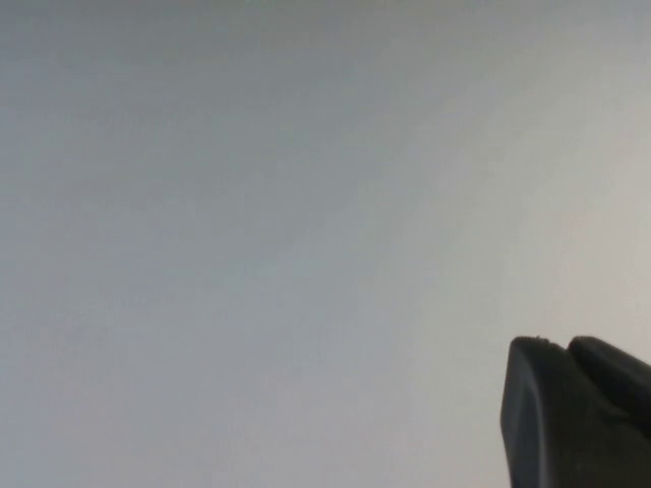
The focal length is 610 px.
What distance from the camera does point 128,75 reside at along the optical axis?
1.788 ft

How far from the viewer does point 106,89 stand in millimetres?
542

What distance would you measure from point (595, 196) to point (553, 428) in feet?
1.793

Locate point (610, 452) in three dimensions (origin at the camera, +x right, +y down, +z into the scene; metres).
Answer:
(0.036, 0.025, 0.076)

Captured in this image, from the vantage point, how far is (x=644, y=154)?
582 millimetres

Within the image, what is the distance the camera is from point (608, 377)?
0.097m

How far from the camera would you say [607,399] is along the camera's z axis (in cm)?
9.2

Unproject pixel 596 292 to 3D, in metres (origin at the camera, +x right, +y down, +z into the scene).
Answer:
(0.253, 0.037, 0.567)

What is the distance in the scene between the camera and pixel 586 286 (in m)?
0.567

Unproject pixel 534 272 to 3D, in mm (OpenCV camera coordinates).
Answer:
(196, 19, 564)

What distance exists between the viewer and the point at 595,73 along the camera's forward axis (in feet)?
1.916

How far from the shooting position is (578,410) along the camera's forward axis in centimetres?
8.7

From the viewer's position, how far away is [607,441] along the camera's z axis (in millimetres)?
79
